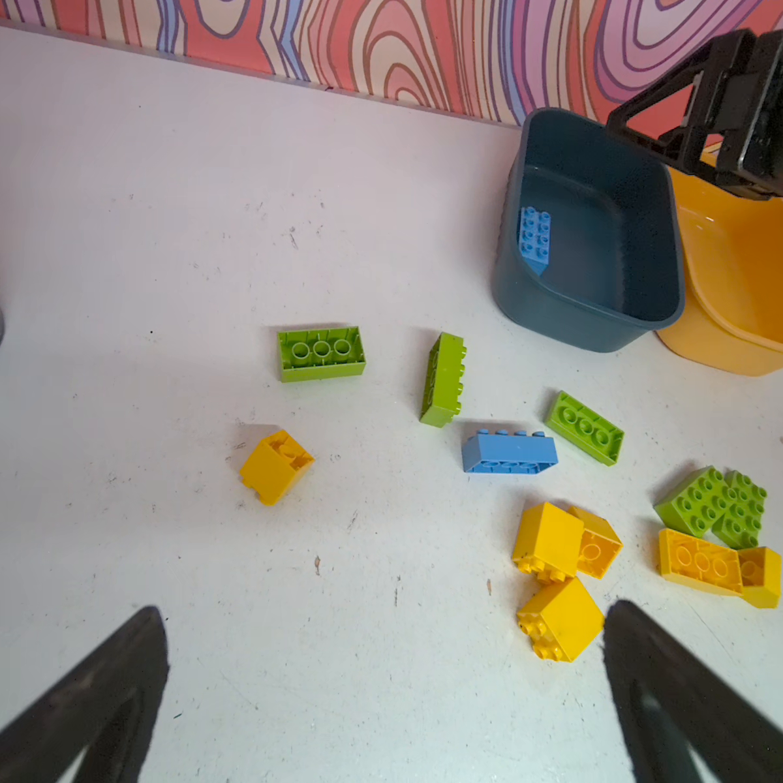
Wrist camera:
[request] Were the photo reflected across its horizontal midline, where would the green lego at pixel (x=586, y=430) end up, right or left?
[reply] right
[request] In a left-to-right scan of the image, is the green lego at pixel (x=586, y=430) met before or after the midpoint?
[reply] after
